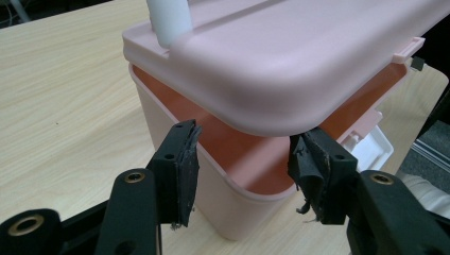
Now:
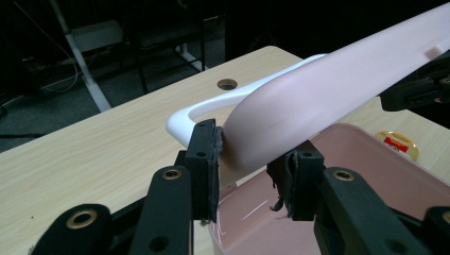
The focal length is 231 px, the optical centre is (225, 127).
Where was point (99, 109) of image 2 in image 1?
hidden
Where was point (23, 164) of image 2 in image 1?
out of view
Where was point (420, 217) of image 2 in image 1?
[354, 94]
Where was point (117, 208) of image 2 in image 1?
[47, 108]
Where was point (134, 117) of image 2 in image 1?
[69, 28]
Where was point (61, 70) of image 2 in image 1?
out of view
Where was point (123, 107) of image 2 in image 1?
[56, 18]
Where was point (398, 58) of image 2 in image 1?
moved
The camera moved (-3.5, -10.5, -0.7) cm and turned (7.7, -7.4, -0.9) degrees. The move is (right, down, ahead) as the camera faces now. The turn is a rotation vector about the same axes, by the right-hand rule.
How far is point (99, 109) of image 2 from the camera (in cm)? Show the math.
Match in image 1: hidden, so can't triangulate
Estimated depth ≈ 143.1 cm
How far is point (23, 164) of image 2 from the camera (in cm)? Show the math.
Match in image 1: out of view, so can't triangulate
Estimated depth ≈ 39.2 cm
